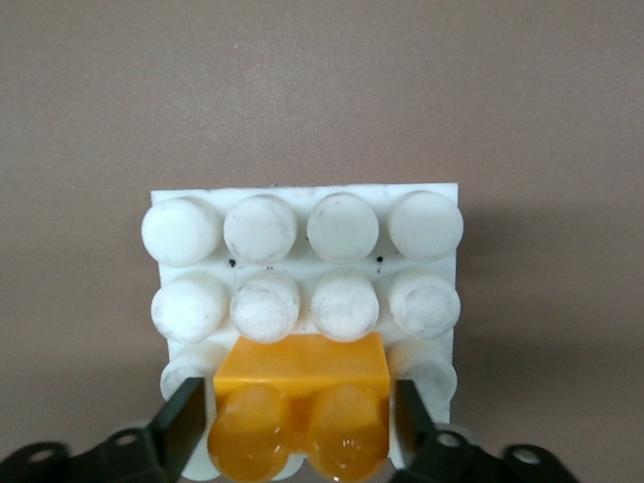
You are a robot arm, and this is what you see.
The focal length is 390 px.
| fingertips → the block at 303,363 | 28 millimeters. |
